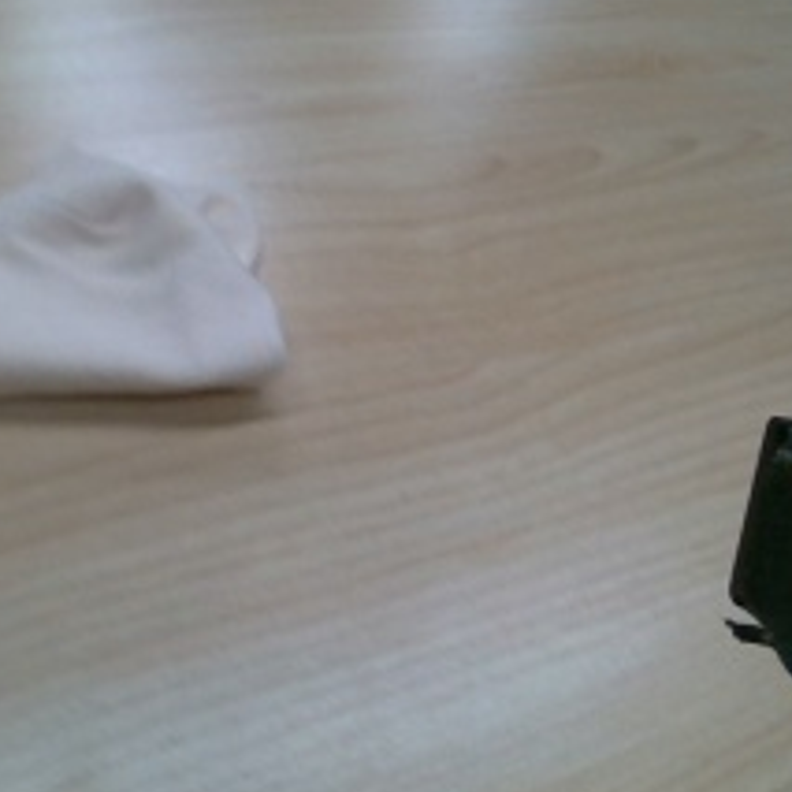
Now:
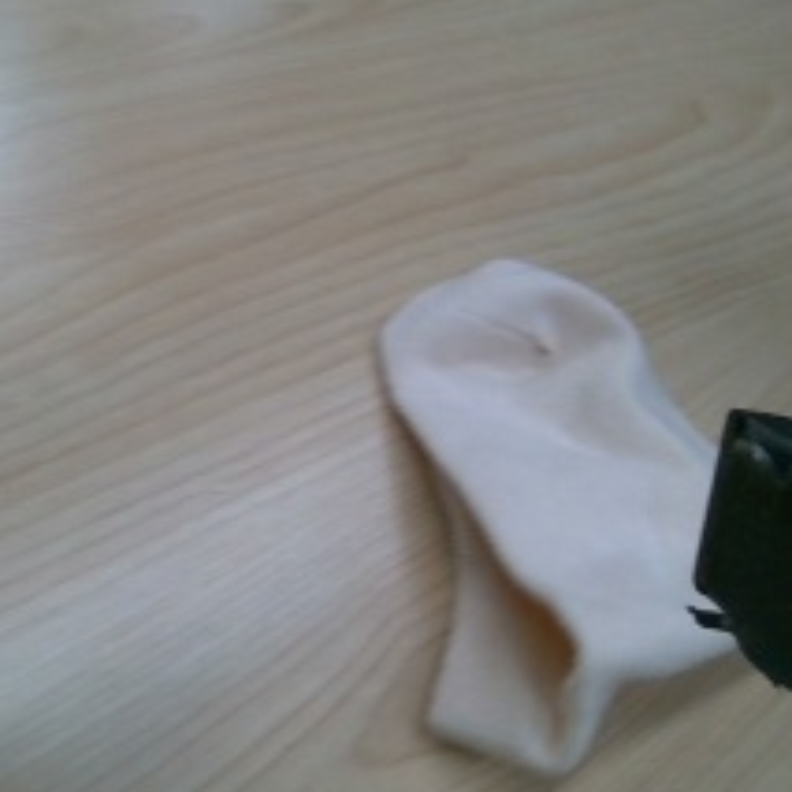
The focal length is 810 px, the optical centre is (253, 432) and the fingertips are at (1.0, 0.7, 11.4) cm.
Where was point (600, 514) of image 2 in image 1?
out of view
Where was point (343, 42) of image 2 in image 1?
[735, 176]
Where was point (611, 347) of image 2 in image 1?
out of view
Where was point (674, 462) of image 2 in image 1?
out of view
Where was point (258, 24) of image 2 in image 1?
[653, 157]
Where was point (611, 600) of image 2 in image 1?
out of view
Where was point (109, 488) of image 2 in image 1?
[594, 557]
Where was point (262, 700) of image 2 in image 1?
[759, 767]
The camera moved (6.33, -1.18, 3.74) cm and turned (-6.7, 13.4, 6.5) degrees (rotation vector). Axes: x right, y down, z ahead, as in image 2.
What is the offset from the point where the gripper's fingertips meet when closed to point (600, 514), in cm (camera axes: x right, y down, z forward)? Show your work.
In image 1: out of view, so can't triangulate
Depth by eye ≈ 17.4 cm
Right of the camera = (x − centre x) × depth ÷ focal length = (600 − 253) × 17.4 ÷ 810 = 7.5 cm
Down from the camera = (y − centre y) × depth ÷ focal length = (514 − 432) × 17.4 ÷ 810 = 1.8 cm
Offset = (right, down, depth) − fingertips = (7.5, 1.8, 17.4) − (1.0, 0.7, 11.4) = (6.5, 1.1, 6.0) cm
If I closed now, would that point be between the fingertips? no
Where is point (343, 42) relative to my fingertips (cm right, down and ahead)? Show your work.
In image 1: (735, 176)
Lens distortion: small
With the camera's turn undone = (735, 176) rotated by (6.7, -13.4, -6.5) degrees = (488, 58)
Parallax in x = 488 − 343 = 145 px
Pixels from centre = 488 − 253 = 235 px
Depth = (focal length × move right − pixels from centre × move ahead) ÷ parallax = (810 × 6.33 − 235 × 3.74) ÷ 145 = (5127.3 − 878.9) ÷ 145 = 4248.4 ÷ 145 = 29.3 cm
Right of the camera = (x − centre x) × depth ÷ focal length = (343 − 253) × 29.3 ÷ 810 = 3.3 cm
Down from the camera = (y − centre y) × depth ÷ focal length = (42 − 432) × 29.3 ÷ 810 = -14.1 cm
Offset = (right, down, depth) − fingertips = (3.3, -14.1, 29.3) − (1.0, 0.7, 11.4) = (2.3, -14.8, 17.9) cm
If I closed now, would that point be between the fingertips? no
